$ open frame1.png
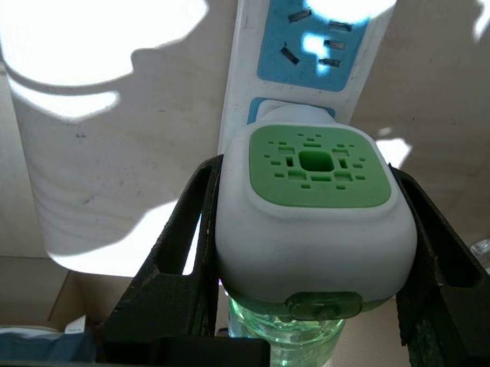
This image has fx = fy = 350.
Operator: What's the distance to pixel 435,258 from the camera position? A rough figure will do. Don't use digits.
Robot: Seven centimetres.
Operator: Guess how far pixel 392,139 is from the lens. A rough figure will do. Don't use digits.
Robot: Eighteen centimetres.
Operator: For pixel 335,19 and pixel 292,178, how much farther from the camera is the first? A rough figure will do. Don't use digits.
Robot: Five centimetres.
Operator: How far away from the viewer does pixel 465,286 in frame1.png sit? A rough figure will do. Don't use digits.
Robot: Seven centimetres.
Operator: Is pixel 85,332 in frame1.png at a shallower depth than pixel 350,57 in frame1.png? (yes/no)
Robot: No.
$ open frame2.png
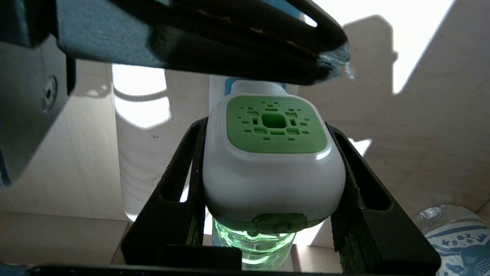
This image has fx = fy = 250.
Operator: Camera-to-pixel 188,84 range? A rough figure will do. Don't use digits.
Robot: Seventeen centimetres.
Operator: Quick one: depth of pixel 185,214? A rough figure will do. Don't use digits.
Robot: Seven centimetres.
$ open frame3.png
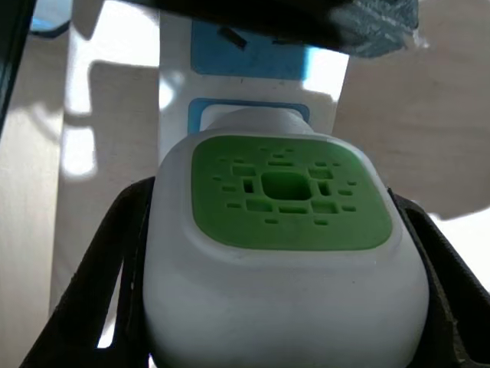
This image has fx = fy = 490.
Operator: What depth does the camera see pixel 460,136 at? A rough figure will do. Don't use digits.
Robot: Nineteen centimetres.
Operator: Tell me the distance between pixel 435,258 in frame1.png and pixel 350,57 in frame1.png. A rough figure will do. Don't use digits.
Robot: Ten centimetres.
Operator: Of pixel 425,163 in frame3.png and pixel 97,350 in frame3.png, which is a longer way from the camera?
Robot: Pixel 425,163 in frame3.png.
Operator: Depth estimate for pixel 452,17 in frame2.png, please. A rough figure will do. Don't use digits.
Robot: Fifteen centimetres.
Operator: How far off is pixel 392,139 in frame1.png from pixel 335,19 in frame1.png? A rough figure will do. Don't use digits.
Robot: Seven centimetres.
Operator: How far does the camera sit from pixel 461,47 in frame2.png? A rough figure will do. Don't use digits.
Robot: Sixteen centimetres.
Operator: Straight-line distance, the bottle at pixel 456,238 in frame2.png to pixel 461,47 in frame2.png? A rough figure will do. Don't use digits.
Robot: Sixteen centimetres.
